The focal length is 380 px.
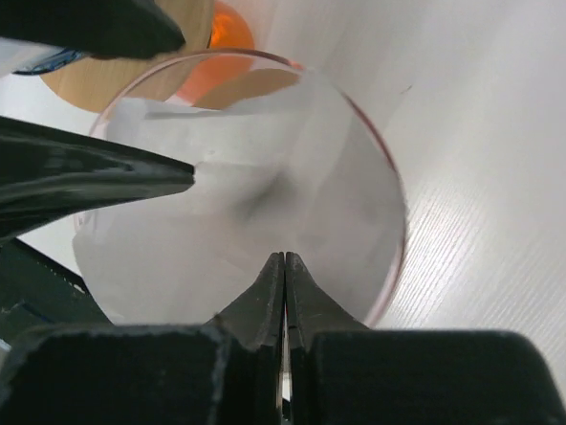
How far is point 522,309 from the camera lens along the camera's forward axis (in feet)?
1.021

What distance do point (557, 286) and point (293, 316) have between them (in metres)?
0.314

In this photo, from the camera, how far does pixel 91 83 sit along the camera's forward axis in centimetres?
21.6

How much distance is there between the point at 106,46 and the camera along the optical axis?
0.099 metres

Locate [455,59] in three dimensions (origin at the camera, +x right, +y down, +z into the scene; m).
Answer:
(0.137, -0.122, 0.296)

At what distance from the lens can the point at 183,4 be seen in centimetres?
19.7

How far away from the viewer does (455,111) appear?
0.301 m

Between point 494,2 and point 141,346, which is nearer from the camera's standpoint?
point 141,346

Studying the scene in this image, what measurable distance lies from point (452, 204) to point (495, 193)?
0.034 m

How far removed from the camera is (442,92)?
301 millimetres

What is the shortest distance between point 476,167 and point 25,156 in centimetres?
31.4

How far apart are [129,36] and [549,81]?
31.2 centimetres

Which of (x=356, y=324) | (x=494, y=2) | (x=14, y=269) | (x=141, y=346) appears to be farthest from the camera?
(x=14, y=269)

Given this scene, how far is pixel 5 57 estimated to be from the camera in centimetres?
14.0

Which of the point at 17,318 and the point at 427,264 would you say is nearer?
the point at 427,264

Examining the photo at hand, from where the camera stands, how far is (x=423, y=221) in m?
0.319

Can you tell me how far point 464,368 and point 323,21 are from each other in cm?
33.2

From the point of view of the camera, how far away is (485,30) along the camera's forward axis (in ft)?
0.945

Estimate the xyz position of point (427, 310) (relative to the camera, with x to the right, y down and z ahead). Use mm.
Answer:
(127, 86, 330)

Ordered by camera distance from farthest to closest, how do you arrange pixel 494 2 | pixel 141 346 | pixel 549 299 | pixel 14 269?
pixel 14 269 → pixel 549 299 → pixel 494 2 → pixel 141 346

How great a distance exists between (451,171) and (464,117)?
0.044 metres

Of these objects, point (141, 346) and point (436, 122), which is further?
point (436, 122)

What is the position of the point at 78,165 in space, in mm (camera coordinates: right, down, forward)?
(-39, -9, 72)
